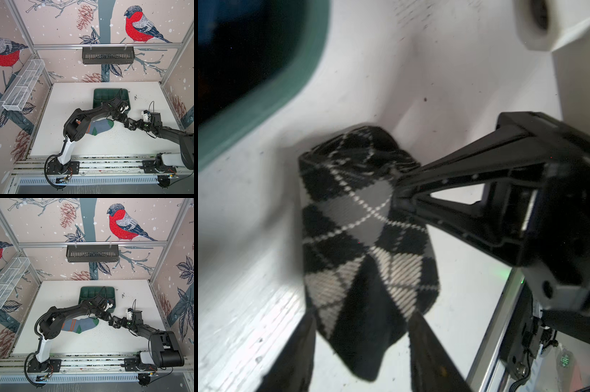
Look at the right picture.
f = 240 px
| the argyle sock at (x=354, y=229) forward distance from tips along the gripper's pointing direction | 3.3 cm. |
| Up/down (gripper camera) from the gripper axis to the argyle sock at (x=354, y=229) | Up. |
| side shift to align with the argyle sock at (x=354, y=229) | 0.2 cm to the left. |
